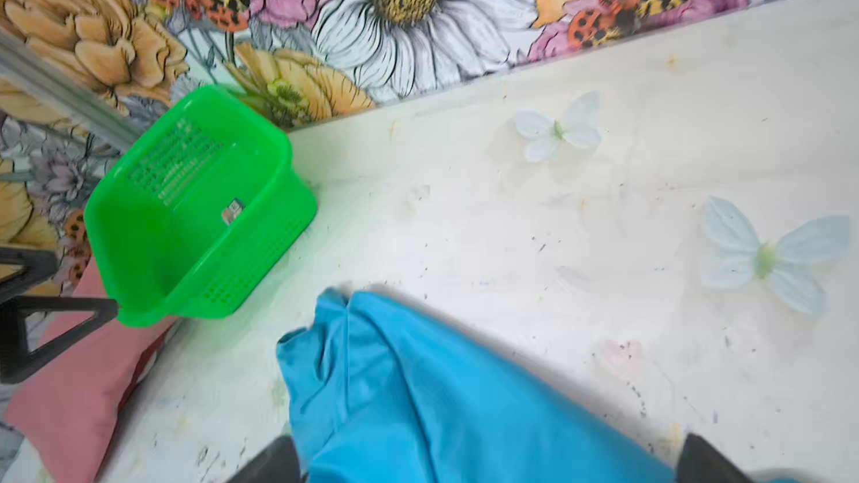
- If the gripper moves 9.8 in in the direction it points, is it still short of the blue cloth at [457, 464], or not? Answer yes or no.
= No
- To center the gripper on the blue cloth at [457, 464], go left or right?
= left
